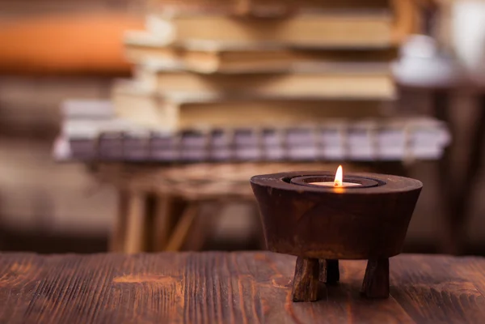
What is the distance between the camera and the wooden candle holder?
0.843 metres

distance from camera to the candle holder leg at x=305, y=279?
0.865 metres

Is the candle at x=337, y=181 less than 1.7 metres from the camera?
Yes

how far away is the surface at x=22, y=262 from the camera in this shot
0.970 metres

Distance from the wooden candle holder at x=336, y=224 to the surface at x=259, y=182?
0.065 metres

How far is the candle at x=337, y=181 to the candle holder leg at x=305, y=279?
0.075 metres

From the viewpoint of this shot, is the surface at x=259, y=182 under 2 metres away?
Yes

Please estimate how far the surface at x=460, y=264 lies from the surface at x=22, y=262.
0.355 metres

